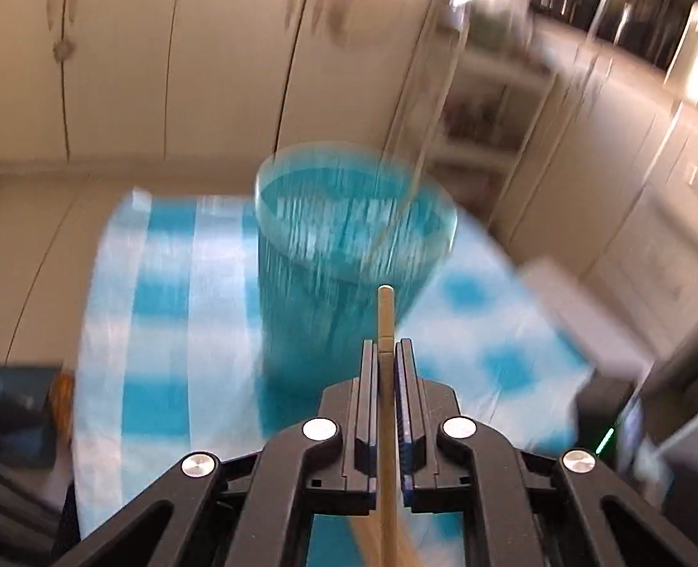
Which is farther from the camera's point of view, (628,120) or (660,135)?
(628,120)

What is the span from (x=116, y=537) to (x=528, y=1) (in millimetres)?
1541

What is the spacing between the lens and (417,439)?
0.08 m

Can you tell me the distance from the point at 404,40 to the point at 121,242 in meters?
1.02

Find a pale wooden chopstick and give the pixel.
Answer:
[385,313]

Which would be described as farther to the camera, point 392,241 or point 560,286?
point 560,286

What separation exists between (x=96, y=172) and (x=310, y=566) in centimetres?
134.5

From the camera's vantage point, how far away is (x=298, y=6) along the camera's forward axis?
2.888 feet

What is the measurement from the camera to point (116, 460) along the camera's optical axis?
22.6cm

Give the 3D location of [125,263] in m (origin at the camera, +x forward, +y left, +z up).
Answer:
(0.354, 0.231, 0.016)

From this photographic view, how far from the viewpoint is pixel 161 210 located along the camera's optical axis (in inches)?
16.44

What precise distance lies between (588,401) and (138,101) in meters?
1.27

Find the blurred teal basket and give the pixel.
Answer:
[344,246]

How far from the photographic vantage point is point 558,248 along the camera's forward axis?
1011mm

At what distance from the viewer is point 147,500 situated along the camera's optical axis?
57 mm

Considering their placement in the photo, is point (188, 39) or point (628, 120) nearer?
point (628, 120)

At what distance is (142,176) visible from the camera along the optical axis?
1160mm

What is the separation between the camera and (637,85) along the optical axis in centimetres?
67.0

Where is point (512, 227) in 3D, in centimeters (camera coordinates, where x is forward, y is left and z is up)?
(121.3, -54.4, 18.2)
